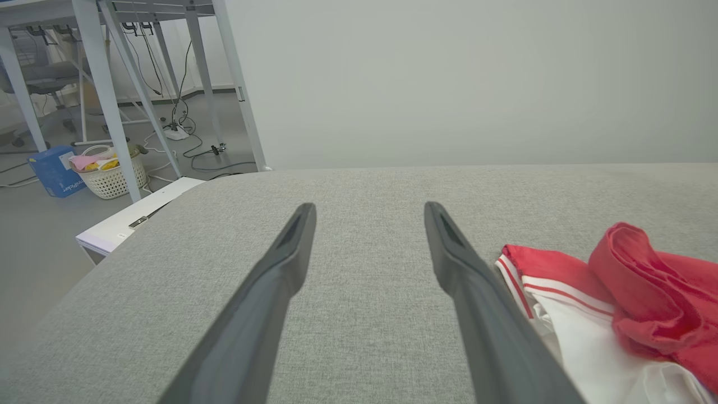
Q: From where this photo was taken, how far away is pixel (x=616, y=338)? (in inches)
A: 7.0 in
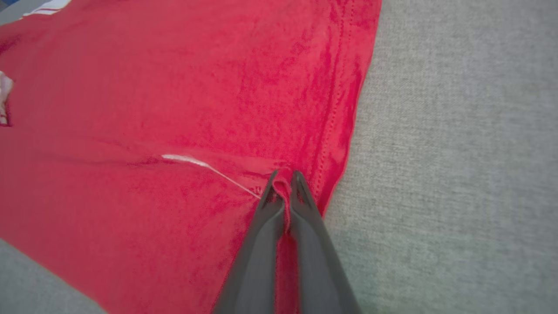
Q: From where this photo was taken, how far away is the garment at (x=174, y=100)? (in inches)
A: 5.4 in
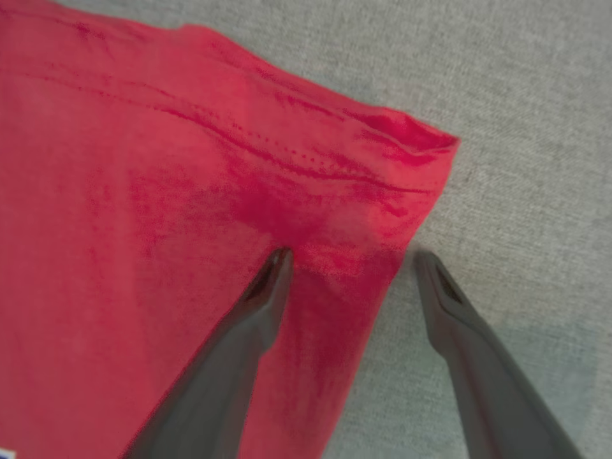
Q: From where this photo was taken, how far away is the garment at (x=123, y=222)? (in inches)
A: 4.4 in
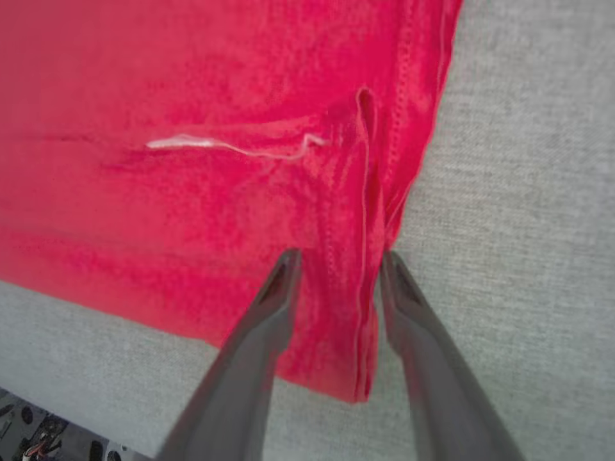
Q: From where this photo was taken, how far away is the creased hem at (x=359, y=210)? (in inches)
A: 4.2 in
